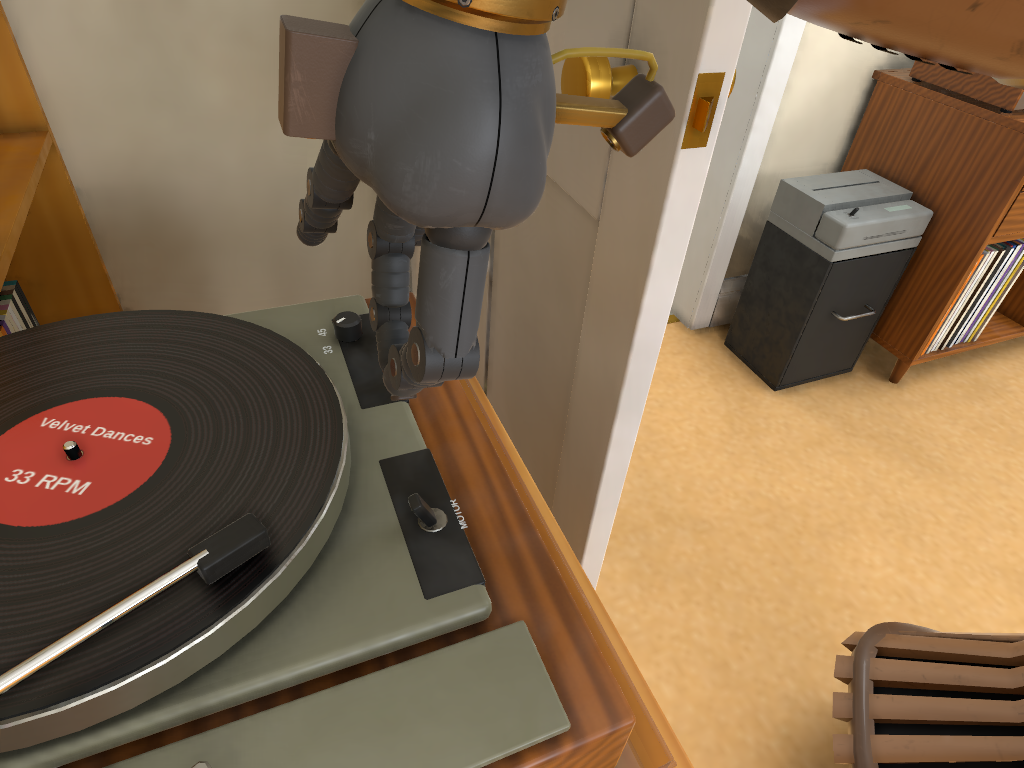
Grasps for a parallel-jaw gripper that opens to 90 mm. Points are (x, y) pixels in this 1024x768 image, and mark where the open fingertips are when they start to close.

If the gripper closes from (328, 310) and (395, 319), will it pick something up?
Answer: No

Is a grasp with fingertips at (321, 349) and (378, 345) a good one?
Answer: No

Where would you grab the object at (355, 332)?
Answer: [[320, 336], [376, 330]]

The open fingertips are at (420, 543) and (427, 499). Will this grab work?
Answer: Yes

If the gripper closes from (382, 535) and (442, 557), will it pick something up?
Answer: No

